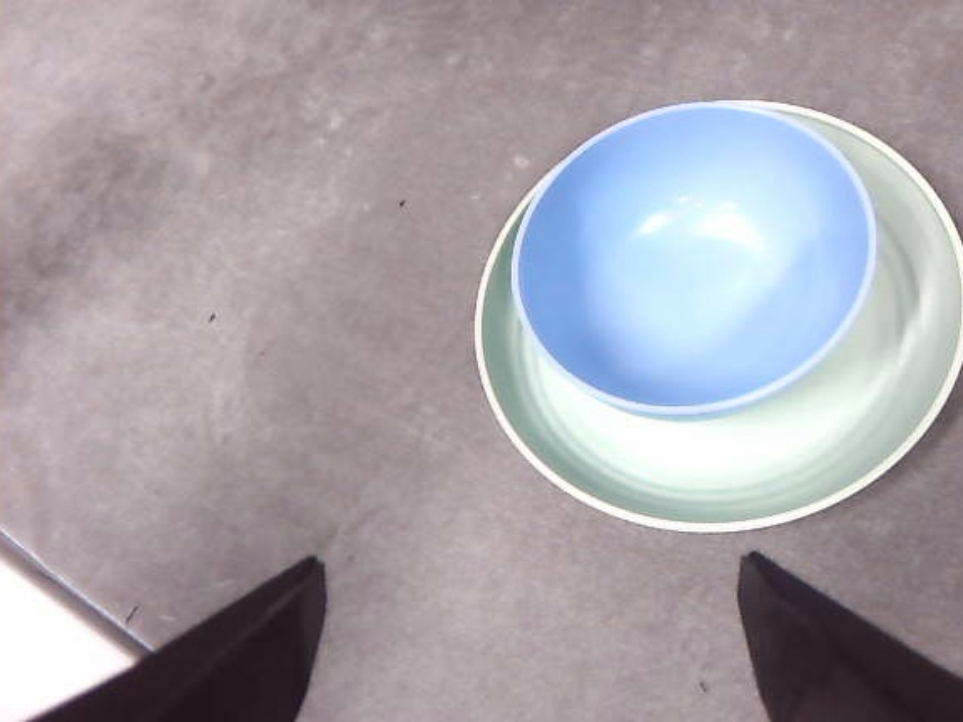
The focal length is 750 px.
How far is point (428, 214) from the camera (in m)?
0.407
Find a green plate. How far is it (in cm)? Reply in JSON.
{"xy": [851, 433], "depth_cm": 30.1}
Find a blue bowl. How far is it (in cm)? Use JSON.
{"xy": [694, 249], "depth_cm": 36.1}
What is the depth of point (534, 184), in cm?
39.7
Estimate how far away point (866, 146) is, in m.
0.328
